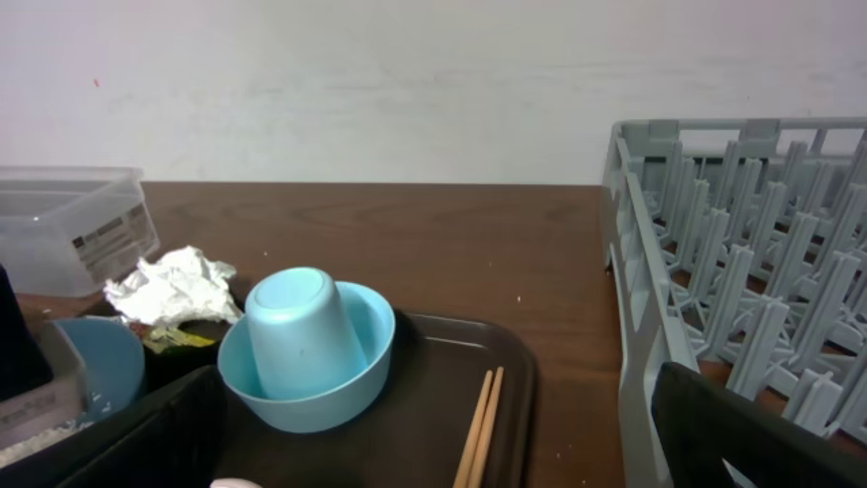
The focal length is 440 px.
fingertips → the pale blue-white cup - 0.190 m
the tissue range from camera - 0.389 m
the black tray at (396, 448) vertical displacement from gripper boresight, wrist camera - 0.159 m down
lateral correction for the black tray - left
